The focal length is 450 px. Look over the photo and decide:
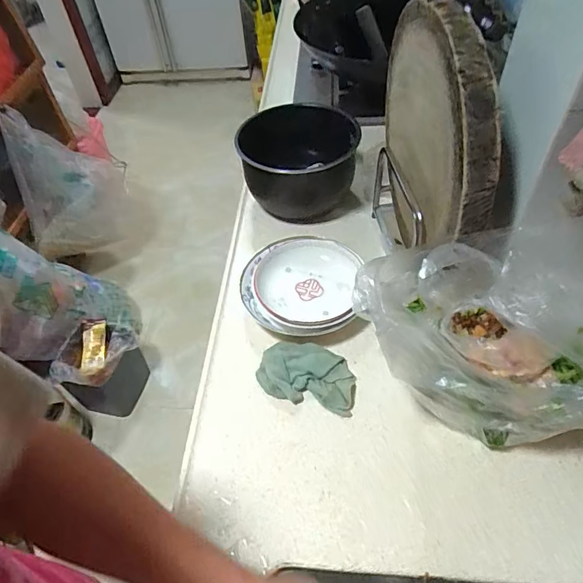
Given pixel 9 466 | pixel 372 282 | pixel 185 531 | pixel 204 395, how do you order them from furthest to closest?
pixel 204 395 → pixel 372 282 → pixel 185 531 → pixel 9 466

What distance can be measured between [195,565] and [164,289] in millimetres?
1617

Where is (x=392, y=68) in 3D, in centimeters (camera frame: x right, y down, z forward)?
(16.8, -37.1, 74.4)

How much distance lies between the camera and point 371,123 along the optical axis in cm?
111.6

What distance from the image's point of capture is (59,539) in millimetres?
381

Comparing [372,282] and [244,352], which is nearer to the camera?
[372,282]

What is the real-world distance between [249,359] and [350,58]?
31.84 inches

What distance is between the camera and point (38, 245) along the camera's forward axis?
160.9 centimetres

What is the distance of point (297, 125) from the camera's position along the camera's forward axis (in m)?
0.925

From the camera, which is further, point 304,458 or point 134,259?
point 134,259

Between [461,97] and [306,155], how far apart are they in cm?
49.1

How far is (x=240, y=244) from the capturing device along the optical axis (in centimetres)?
86.4

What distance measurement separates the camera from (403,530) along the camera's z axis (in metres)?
0.533

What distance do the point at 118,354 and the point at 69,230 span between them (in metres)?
0.619

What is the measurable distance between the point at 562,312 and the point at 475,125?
0.249 meters

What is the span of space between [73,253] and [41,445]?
1526 mm

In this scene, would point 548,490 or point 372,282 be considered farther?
point 548,490

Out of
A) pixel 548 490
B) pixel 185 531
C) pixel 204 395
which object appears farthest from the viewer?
pixel 204 395

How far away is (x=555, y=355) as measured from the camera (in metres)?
0.527

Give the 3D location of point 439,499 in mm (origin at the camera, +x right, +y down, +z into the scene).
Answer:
(182, 256, 554)

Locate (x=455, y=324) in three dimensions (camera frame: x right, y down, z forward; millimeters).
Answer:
(218, 44, 598)

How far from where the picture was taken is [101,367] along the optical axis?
1381 mm

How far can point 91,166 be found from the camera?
5.071 feet
